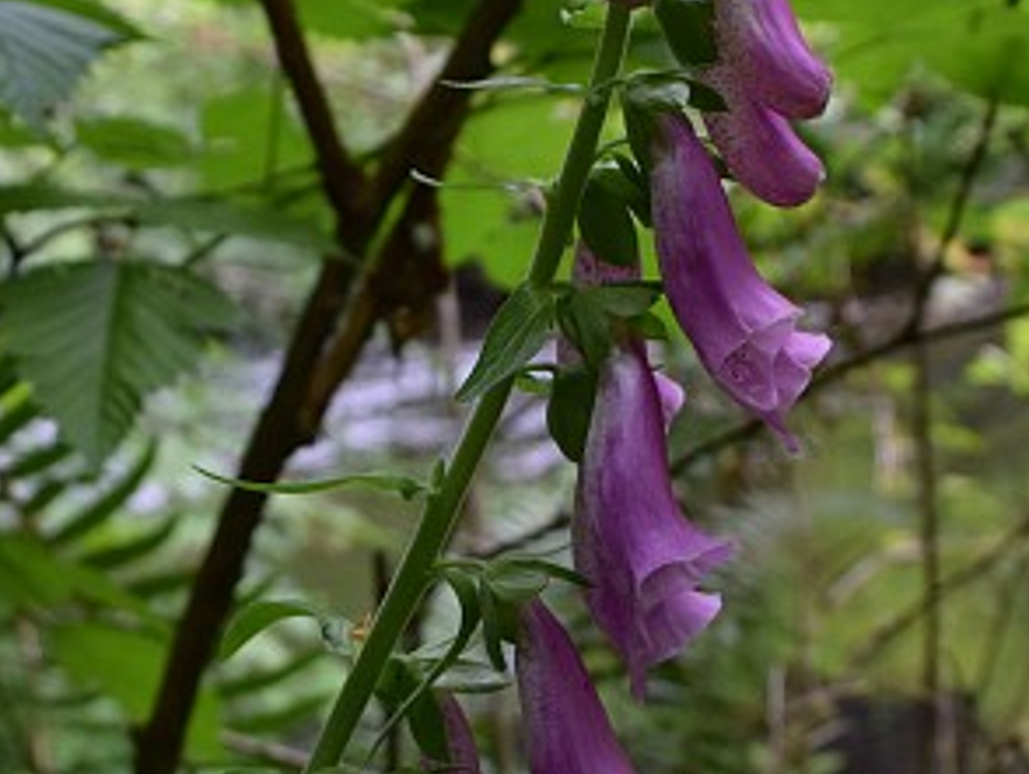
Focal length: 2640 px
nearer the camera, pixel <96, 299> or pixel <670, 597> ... pixel <670, 597>
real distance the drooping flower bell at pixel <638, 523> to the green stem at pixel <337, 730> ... 5.1 cm
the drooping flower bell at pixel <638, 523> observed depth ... 37.4 cm
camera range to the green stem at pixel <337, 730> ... 36.8 cm
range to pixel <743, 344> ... 38.5 cm
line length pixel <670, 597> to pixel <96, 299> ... 20.4 cm
